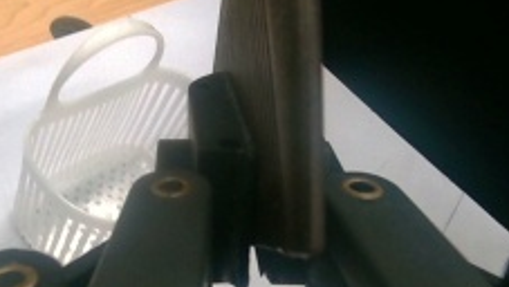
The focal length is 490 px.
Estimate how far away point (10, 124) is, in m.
0.370
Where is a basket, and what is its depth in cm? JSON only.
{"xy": [95, 133], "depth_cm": 33.9}
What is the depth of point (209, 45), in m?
0.531
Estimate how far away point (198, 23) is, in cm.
54.8
